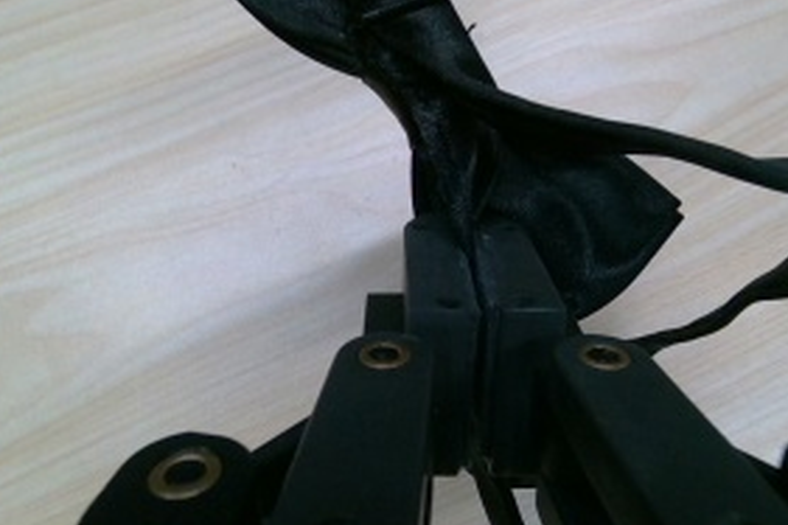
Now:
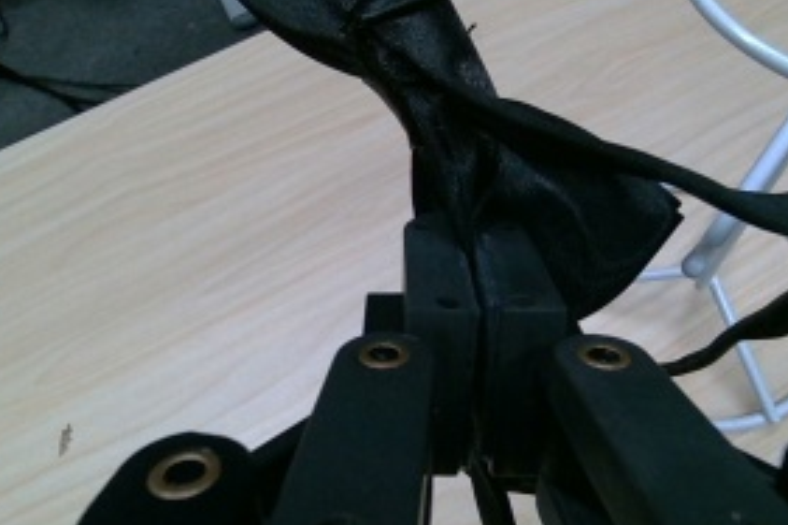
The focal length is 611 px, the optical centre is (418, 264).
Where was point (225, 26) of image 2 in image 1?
out of view
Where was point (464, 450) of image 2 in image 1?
on the gripper
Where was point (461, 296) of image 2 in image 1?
on the gripper
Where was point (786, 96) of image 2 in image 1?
out of view
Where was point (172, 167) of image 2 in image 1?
out of view
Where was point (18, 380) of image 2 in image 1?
out of view
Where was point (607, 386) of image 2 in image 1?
on the gripper
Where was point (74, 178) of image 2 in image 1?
out of view
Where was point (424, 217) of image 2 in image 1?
on the gripper
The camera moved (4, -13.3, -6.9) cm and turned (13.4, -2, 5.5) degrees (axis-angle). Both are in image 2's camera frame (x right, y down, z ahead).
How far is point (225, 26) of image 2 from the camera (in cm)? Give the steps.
In image 1: out of view, so can't triangulate
Depth by eye ≈ 139.6 cm
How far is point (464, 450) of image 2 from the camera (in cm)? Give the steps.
In image 1: it moves with the camera, so can't triangulate
Depth by eye ≈ 8.9 cm
